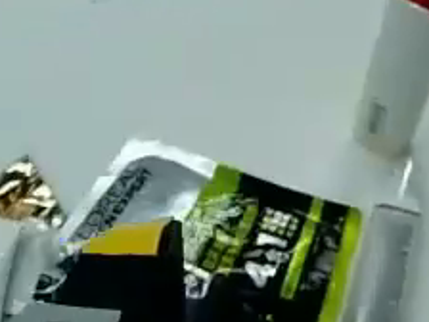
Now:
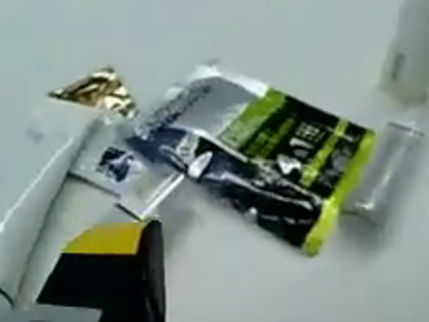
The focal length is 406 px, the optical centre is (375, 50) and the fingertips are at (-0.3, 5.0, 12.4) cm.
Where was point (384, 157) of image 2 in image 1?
[377, 252]
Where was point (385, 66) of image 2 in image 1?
[359, 117]
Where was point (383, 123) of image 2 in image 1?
[370, 204]
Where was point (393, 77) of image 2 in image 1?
[371, 130]
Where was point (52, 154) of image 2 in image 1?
out of view
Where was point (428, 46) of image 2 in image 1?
[411, 93]
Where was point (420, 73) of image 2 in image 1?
[403, 124]
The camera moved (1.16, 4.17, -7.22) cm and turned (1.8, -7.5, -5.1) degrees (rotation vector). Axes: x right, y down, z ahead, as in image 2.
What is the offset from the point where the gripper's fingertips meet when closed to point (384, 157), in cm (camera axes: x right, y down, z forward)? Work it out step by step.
In image 1: (377, 252)
Lens distortion: too large to triangulate
Depth ≈ 25.2 cm
Right of the camera ≈ 0.5 cm
Down from the camera ≈ 6.8 cm
From the fingertips = (right, down, depth) - fingertips = (0.5, 6.8, 25.2) - (-0.3, 5.0, 12.4) = (0.8, 1.8, 12.8) cm
Between the fingers? no
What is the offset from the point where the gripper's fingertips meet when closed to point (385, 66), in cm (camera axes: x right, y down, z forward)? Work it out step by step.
In image 1: (359, 117)
Lens distortion: small
With the camera's turn undone = (359, 117) rotated by (-1.8, 7.5, 5.1) degrees = (406, 131)
Disparity in y = 131 - 66 = 65 px
Pixels from centre = 131 - 50 = 81 px
Depth = (focal length * move down - pixels from centre * move ahead) / disparity = (406 * 4.17 - 81 * (-7.22)) / 65 = (1693.02 - (-584.82)) / 65 = 2277.84 / 65 = 35.0 cm
Right of the camera = (x - centre x) * depth / focal length = (385 - 375) * 35.0 / 406 = 0.9 cm
Down from the camera = (y - centre y) * depth / focal length = (66 - 50) * 35.0 / 406 = 1.4 cm
From the fingertips = (right, down, depth) - fingertips = (0.9, 1.4, 35.0) - (-0.3, 5.0, 12.4) = (1.2, -3.6, 22.6) cm
Between the fingers? no
